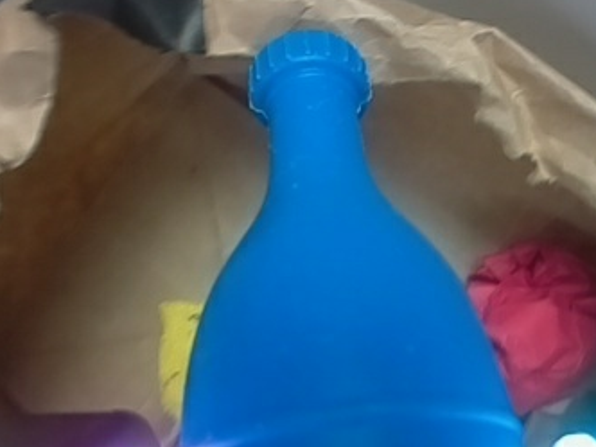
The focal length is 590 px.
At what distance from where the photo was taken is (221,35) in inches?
5.35

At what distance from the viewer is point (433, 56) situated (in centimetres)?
13.2

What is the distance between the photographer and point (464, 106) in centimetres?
14.3

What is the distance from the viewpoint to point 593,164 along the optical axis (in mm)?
138

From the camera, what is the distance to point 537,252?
21.2 cm

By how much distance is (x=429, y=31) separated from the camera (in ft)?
0.433

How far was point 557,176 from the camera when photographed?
0.139m
